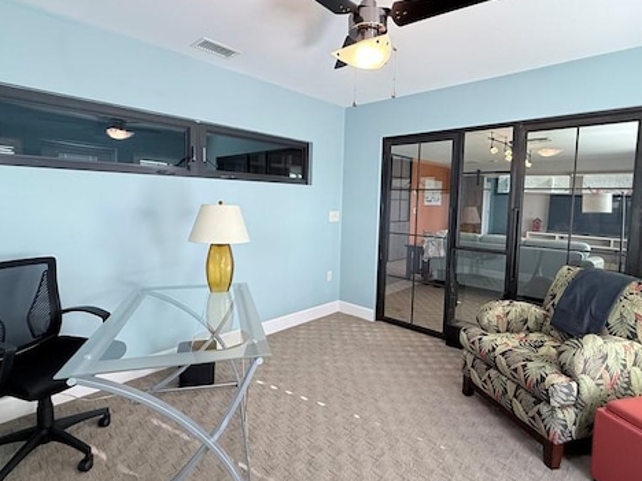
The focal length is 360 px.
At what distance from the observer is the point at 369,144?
411 cm

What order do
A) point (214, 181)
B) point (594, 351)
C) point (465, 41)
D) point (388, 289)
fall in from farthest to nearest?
point (388, 289) → point (214, 181) → point (465, 41) → point (594, 351)

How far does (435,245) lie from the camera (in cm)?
380

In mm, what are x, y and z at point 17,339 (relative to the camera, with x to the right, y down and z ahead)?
(-1642, 528, 2005)

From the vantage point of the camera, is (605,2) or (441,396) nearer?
(605,2)

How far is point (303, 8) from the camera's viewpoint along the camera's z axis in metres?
2.08

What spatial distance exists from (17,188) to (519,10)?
3.17 metres

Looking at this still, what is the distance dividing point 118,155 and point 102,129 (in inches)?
8.0

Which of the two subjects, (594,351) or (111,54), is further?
(111,54)

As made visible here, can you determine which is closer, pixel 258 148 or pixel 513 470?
pixel 513 470

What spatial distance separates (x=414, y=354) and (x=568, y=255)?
1.54m

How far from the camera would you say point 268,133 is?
3524 mm

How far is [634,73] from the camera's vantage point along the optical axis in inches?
98.8

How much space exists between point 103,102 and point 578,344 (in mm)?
3297

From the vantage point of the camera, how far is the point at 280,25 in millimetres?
2284

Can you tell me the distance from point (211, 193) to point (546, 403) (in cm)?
275

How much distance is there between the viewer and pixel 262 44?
2594mm

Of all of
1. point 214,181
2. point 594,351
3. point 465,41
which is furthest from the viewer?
point 214,181

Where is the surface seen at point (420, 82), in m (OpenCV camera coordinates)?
(0.94, -1.49, 3.34)

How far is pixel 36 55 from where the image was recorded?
2.18 metres

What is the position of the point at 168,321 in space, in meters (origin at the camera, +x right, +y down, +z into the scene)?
(-1.22, 0.64, 2.94)

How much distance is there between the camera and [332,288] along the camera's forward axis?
4.49 metres

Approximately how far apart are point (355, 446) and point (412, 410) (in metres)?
0.54
